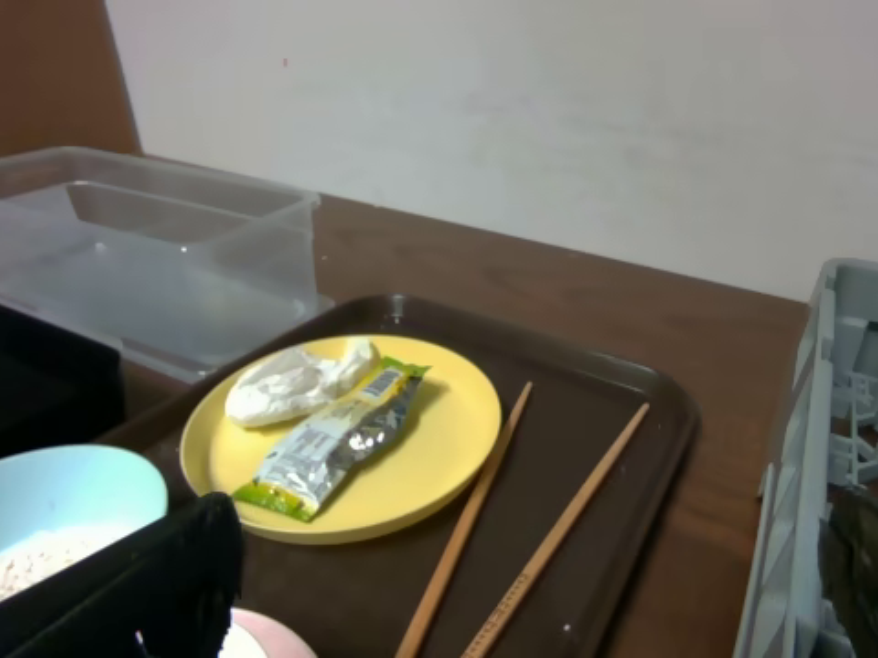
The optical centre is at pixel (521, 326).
<question>What are the components, in millimeters, of the vector that starts at the fingertips and ends at the white tissue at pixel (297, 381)? Use camera axes x right, y up, z forward.</question>
<answer>(-143, 0, 283)</answer>
